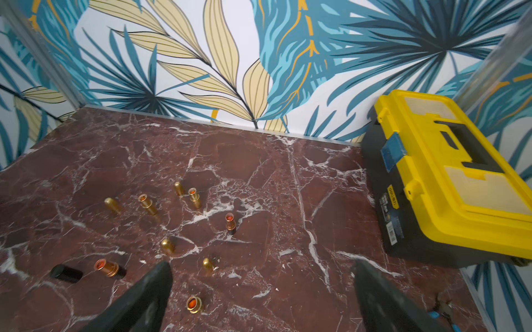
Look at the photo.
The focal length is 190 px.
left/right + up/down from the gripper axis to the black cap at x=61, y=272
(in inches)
To line the gripper up with the black cap at x=61, y=272 in its own frame, it should move 13.3 in to the left and 8.1 in down.
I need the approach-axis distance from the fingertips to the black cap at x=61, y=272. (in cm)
Approx. 14.0 cm.
